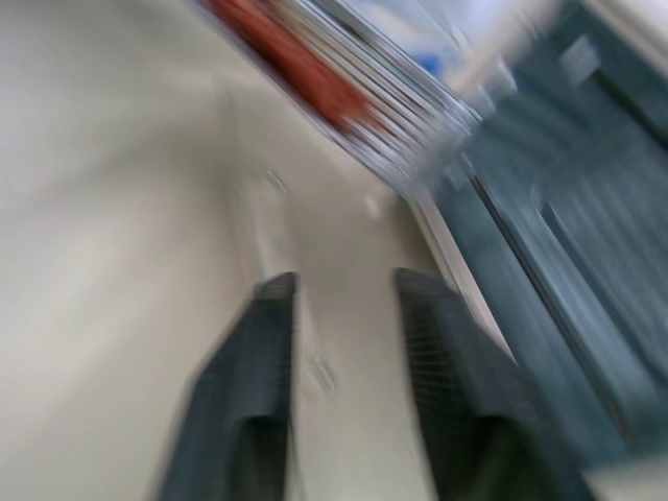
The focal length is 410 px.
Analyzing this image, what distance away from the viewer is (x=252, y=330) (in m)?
0.07

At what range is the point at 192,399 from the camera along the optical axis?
0.06 metres

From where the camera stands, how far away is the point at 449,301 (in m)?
0.08
